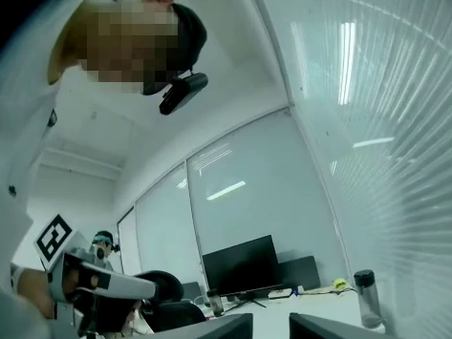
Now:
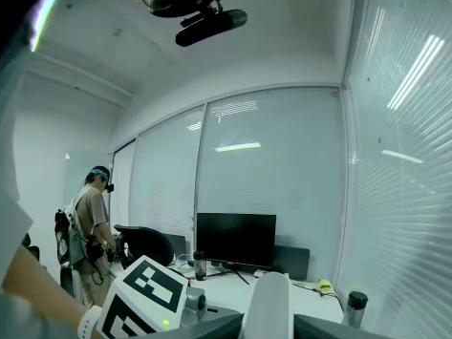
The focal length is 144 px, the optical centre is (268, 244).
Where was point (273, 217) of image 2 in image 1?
[269, 237]
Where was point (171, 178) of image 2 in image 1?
[173, 233]
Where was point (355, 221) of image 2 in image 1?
[343, 213]
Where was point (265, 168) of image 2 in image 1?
[250, 199]
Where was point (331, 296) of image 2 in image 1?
[347, 291]
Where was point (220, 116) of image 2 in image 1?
[200, 168]
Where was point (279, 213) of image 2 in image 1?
[273, 233]
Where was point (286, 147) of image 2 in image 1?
[262, 175]
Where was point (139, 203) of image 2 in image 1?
[149, 264]
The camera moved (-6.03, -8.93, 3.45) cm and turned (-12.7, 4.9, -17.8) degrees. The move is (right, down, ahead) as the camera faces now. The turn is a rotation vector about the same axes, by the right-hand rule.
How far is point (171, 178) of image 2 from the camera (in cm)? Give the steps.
Same point in image 1: (173, 233)
Lens distortion: too large to triangulate
Depth ≈ 126.0 cm
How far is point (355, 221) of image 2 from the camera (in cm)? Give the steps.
Same point in image 1: (343, 213)
Lens distortion: too large to triangulate
Depth ≈ 77.4 cm
